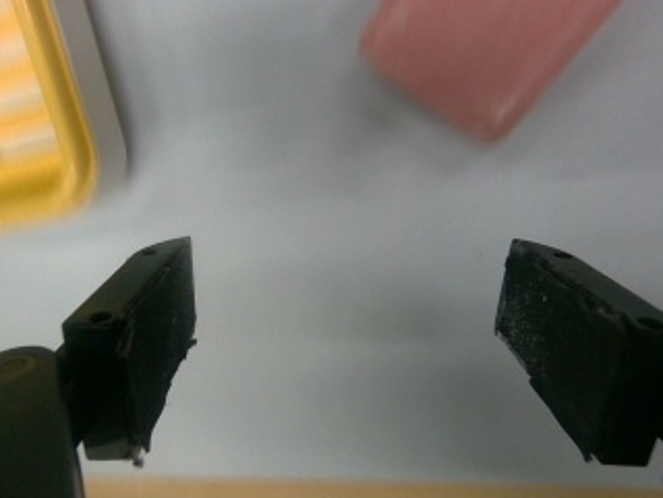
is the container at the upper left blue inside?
no, it's yellow with pale stripes
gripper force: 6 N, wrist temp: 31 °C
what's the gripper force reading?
The gripper force reads 6 N.
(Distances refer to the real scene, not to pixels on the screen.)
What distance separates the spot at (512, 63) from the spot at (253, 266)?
11.5 cm.
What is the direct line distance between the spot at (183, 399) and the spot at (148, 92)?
13.7 cm.
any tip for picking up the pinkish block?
grip across its narrow sides, gently
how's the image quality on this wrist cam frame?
It's soft and a bit blurry, with dull, uneven lighting.
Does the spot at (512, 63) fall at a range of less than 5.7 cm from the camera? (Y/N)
N.
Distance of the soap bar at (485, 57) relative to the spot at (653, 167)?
7.3 cm.
